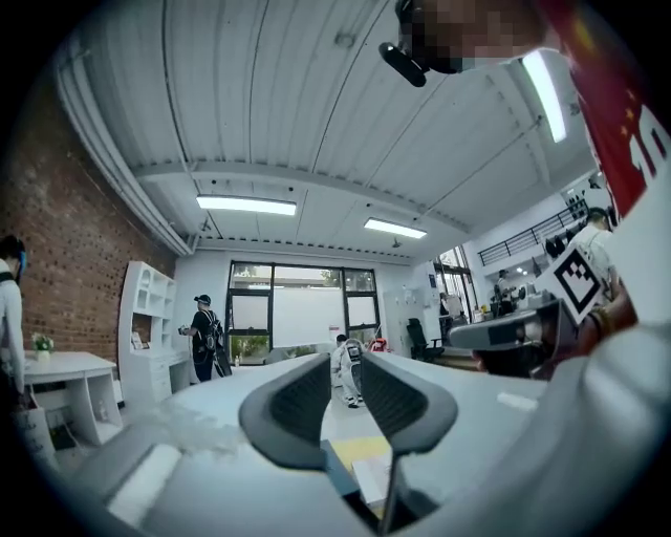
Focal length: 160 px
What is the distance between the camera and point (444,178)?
Approximately 1.75 m.
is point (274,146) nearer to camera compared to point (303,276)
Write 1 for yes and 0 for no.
1
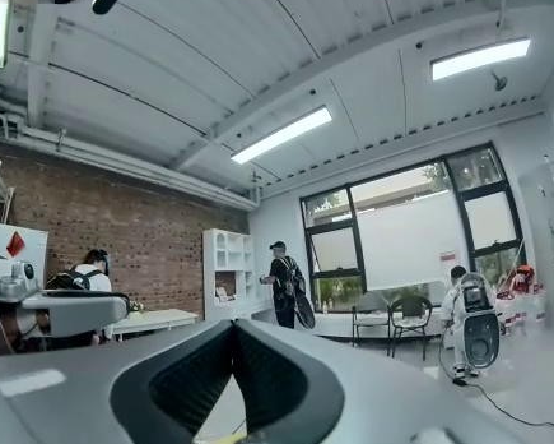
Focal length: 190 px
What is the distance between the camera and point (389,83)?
Approximately 1.73 m.
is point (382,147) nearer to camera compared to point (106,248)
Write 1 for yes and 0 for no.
0
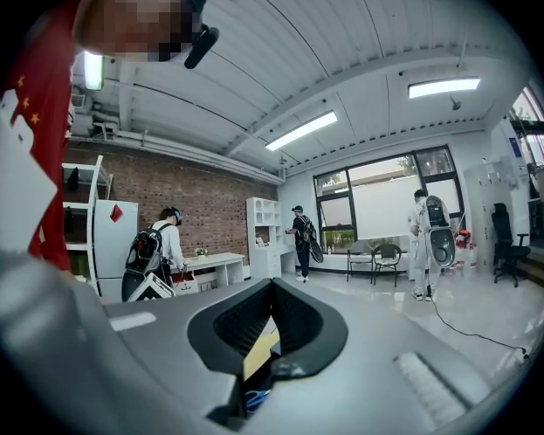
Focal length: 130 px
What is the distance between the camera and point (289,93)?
Approximately 1.34 m.
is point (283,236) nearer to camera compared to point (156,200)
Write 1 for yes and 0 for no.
0
